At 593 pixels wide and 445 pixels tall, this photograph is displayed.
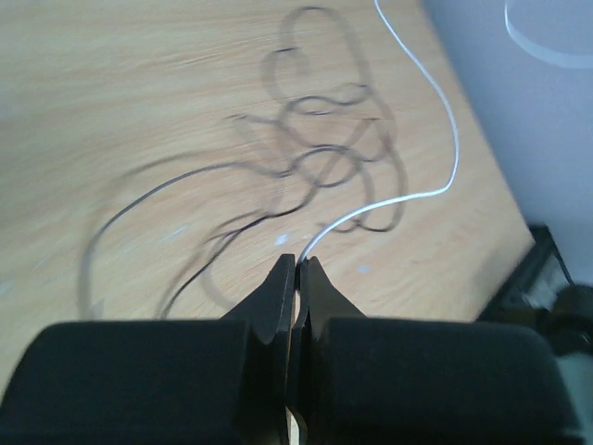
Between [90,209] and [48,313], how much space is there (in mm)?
84

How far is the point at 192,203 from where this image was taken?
13.38 inches

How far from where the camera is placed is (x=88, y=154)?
29.9 centimetres

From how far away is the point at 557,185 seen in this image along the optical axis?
713 mm

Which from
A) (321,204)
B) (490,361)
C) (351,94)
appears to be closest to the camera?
(490,361)

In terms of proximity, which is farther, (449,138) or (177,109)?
(449,138)

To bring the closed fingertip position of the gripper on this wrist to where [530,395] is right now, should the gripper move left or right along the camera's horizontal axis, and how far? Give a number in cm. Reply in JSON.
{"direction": "right", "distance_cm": 2.6}

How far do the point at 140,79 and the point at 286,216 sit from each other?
0.644 ft

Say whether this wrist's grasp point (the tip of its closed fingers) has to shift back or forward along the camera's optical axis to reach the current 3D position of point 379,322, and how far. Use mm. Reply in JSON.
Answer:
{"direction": "back", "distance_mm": 116}

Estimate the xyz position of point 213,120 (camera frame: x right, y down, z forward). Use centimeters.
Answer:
(-8.6, -10.7, 37.4)

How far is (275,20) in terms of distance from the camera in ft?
1.502

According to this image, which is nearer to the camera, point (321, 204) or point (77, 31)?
point (77, 31)

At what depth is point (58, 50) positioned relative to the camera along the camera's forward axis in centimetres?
30.5

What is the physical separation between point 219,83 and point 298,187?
14.1 centimetres

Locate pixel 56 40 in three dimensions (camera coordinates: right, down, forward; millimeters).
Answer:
(-206, -156, 306)

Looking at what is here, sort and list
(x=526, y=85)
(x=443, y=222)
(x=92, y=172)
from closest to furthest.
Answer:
(x=92, y=172)
(x=443, y=222)
(x=526, y=85)

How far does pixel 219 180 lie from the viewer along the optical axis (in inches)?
14.25

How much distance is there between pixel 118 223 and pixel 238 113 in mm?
175

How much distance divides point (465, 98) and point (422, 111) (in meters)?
0.160

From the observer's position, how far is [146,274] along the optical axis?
0.993 feet

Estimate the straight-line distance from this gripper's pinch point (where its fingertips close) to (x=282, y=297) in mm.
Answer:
53

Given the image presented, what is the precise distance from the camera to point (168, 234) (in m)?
0.321

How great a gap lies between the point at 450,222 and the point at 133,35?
1.610 ft

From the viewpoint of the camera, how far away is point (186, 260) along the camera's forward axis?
32.4cm

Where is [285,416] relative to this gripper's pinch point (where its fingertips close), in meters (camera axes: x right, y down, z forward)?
(0.004, 0.021, -0.077)

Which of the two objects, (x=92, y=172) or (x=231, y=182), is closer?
(x=92, y=172)

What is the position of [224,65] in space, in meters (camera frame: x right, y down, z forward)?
(-0.080, -0.174, 0.398)
